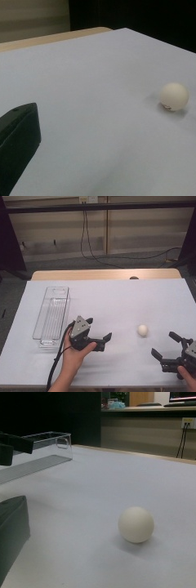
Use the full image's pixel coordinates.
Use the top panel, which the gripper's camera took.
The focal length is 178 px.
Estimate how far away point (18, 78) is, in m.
0.281
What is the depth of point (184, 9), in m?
0.812
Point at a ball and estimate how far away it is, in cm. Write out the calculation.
Position in the image: (174, 96)
Endpoints: (158, 97), (189, 97)
Apparent size = 189 - 158 = 31 px
Physical size ~ 4.0 cm
Distance from the camera = focal length * physical size / apparent size = 178 * 4.0 / 31 = 23.0 cm
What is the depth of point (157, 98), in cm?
27.8
